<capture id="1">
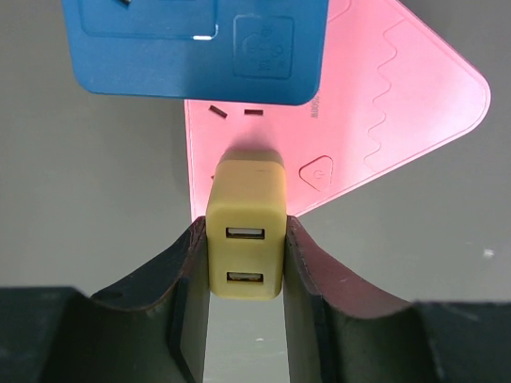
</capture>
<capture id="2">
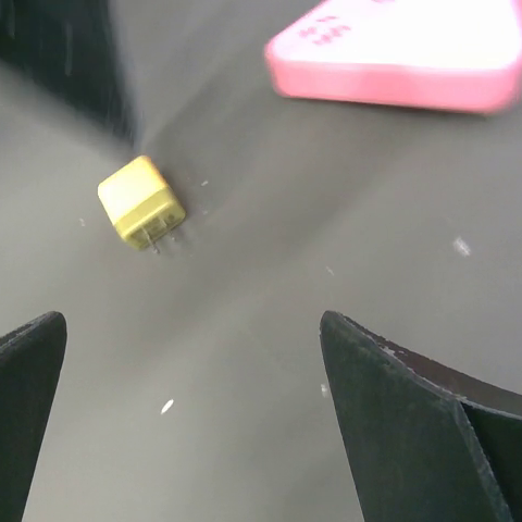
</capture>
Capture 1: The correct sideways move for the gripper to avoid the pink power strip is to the left.
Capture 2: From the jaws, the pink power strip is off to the right as seen in the photo.
